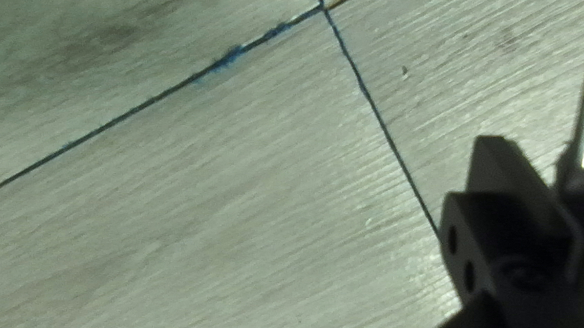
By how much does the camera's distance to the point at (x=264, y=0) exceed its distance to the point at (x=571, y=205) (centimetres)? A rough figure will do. Roughly 9 centimetres
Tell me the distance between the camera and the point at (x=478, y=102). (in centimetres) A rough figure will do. Roughly 25 centimetres
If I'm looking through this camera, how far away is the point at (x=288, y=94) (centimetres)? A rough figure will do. Roughly 25 centimetres
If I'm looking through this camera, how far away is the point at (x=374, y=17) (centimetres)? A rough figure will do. Roughly 24 centimetres
